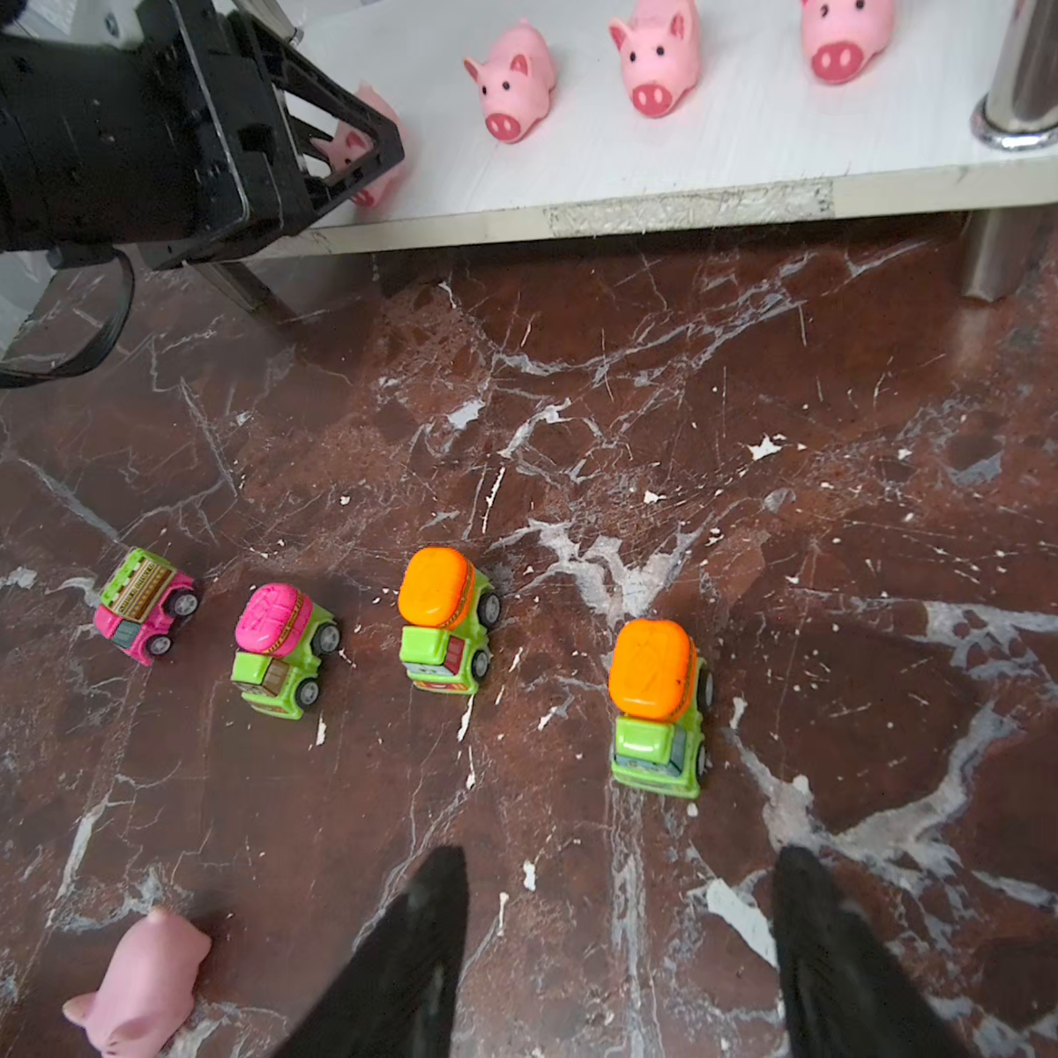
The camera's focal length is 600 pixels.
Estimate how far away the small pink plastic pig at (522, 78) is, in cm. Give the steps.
True size ≈ 3.8 cm
Opposite edges: (482, 106), (551, 59)
Size in pixels = √((551 - 482)² + (106 - 59)²) = 83 px
Distance from the camera = focal length × true size / size in pixels = 600 × 3.8 / 83 = 27.5 cm
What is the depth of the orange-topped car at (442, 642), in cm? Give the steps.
True size ≈ 5.3 cm
Opposite edges: (433, 691), (460, 554)
Size in pixels = √((460 - 433)² + (691 - 554)²) = 140 px
Distance from the camera = focal length × true size / size in pixels = 600 × 5.3 / 140 = 22.7 cm
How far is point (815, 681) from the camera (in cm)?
20.4
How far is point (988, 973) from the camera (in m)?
0.160
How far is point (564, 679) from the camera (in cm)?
23.6
